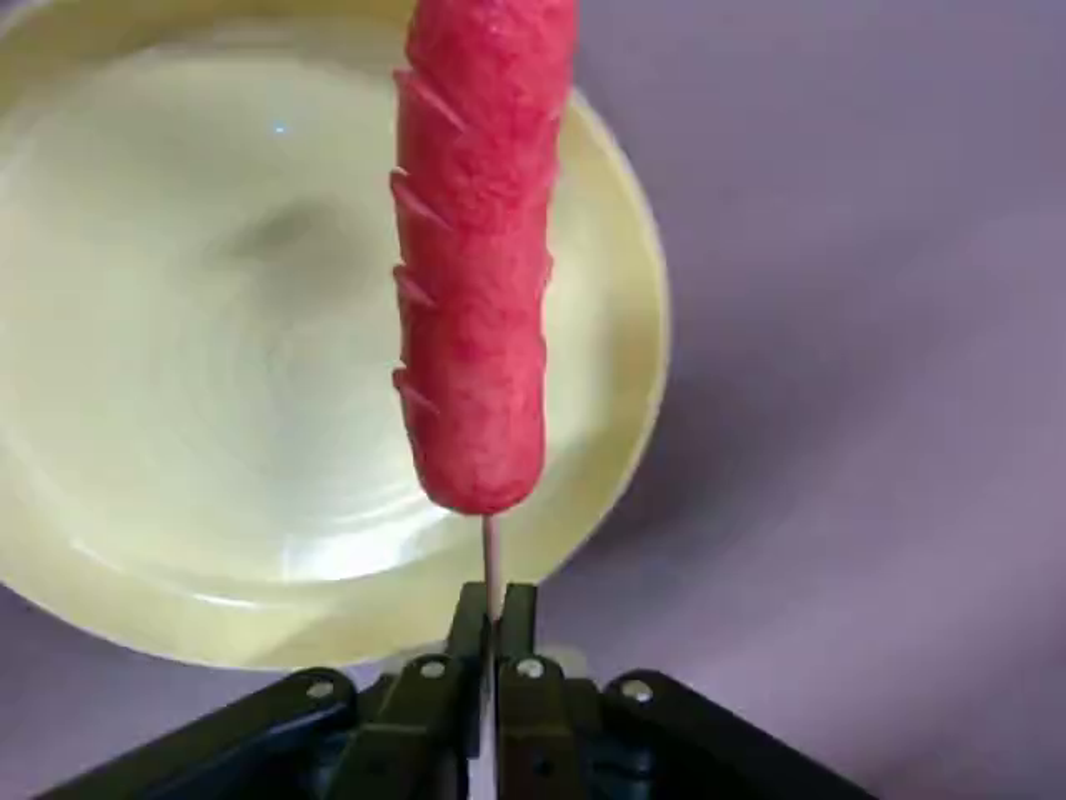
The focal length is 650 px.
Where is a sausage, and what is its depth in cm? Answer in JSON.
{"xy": [483, 90], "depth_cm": 9.3}
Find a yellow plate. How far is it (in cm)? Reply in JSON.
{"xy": [212, 504], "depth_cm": 17.4}
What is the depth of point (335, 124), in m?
0.14
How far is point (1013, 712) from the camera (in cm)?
36.6
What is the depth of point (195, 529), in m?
0.18
